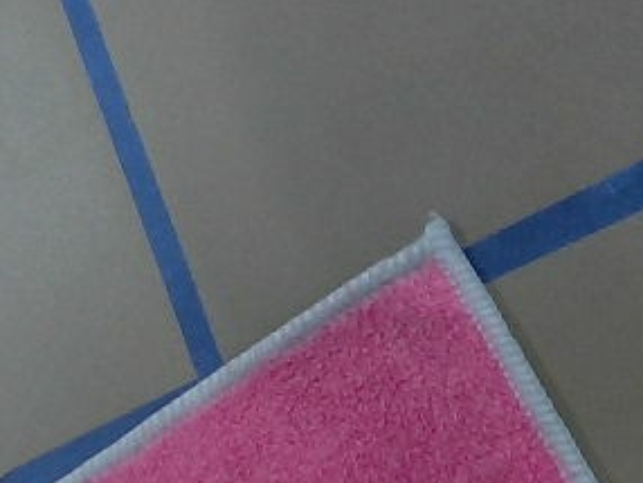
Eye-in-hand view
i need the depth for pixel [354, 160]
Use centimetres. 26.9 cm
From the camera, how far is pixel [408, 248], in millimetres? 257 mm
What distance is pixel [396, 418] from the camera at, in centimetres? 26.1 cm
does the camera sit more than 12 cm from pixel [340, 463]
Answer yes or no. yes
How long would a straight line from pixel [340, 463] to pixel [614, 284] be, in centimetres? 8.6 cm
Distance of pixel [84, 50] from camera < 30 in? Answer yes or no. yes
